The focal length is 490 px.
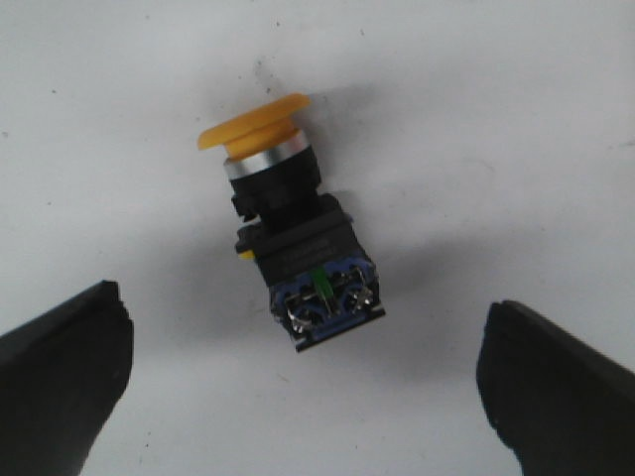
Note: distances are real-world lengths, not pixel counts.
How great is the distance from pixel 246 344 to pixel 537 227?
119 mm

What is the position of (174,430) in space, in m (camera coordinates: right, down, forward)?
(-0.055, 0.082, 0.187)

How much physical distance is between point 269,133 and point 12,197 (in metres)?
0.097

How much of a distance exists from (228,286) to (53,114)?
8.5cm

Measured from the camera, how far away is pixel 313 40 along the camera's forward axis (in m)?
0.172

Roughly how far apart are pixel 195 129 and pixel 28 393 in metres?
0.117

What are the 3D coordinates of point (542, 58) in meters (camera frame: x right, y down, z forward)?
(0.082, -0.058, 0.179)

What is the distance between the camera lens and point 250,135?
14.4cm

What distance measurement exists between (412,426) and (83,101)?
172 mm

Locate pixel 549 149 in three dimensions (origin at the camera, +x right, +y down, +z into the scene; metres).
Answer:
(0.086, -0.025, 0.183)

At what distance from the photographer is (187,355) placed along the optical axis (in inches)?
7.21

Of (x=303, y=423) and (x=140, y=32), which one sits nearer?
(x=140, y=32)

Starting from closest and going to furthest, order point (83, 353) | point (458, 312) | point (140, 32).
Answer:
point (83, 353)
point (140, 32)
point (458, 312)

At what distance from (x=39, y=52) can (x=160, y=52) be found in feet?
0.131

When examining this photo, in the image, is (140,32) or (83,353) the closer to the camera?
(83,353)

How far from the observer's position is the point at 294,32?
17.1cm

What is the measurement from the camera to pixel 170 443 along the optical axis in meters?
0.187

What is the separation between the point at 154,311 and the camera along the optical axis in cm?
18.0

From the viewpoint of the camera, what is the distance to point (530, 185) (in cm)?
18.4

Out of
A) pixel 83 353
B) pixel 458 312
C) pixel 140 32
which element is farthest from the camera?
pixel 458 312

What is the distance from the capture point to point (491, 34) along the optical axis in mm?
177

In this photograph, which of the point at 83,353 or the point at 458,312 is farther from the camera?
the point at 458,312

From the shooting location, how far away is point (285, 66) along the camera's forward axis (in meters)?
0.172
